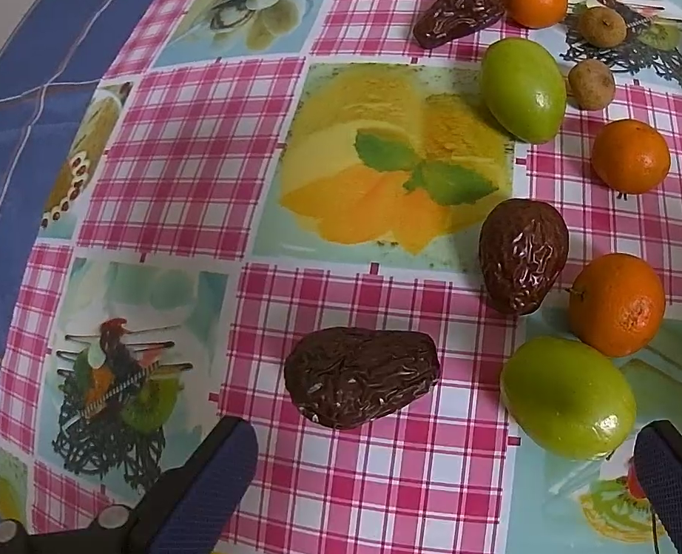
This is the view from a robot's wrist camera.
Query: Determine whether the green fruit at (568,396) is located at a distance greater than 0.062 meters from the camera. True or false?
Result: True.
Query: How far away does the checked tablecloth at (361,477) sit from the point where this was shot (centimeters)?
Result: About 16.5 centimeters.
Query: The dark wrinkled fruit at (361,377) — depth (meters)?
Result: About 0.152 meters.
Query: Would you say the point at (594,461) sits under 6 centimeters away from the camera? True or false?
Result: False.
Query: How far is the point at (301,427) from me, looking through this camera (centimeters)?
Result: About 17.9 centimeters.
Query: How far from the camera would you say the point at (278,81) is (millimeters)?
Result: About 240 millimeters.
